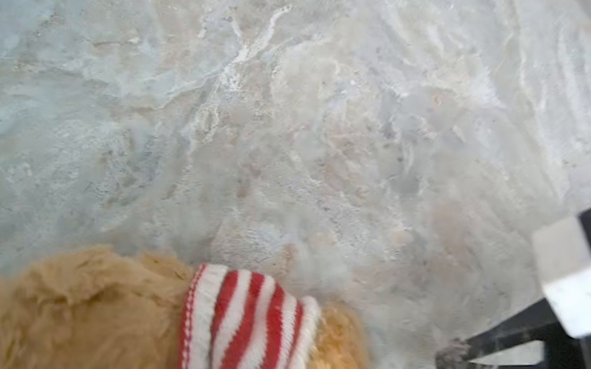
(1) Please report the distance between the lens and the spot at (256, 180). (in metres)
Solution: 0.357
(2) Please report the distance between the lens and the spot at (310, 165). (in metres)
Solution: 0.369
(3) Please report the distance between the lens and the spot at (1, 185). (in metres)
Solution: 0.330
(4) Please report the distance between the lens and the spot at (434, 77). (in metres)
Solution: 0.432
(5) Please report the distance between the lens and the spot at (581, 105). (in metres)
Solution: 0.460
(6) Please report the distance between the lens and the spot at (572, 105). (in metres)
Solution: 0.456
